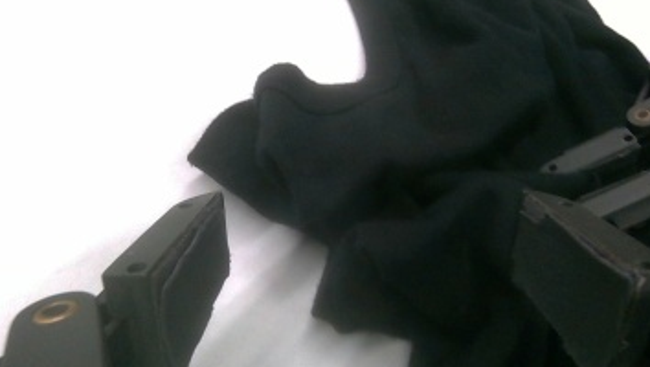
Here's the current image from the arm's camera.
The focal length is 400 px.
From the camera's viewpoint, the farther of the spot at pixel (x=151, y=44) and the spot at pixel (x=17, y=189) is the spot at pixel (x=151, y=44).
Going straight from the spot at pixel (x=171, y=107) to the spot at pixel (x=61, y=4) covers 81 mm.
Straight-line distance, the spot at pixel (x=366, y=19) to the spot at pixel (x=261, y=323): 175 mm.
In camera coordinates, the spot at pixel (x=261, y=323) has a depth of 130 mm.
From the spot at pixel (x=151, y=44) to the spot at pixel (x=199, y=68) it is 26 mm.
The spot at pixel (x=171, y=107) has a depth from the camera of 168 mm.
